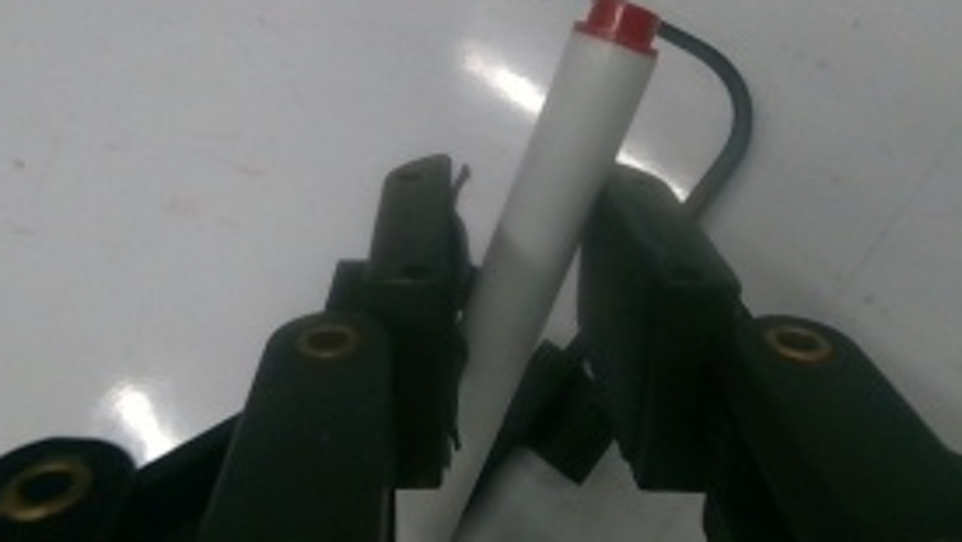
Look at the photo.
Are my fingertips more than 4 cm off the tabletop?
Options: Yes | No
No
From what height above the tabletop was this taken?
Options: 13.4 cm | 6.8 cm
13.4 cm
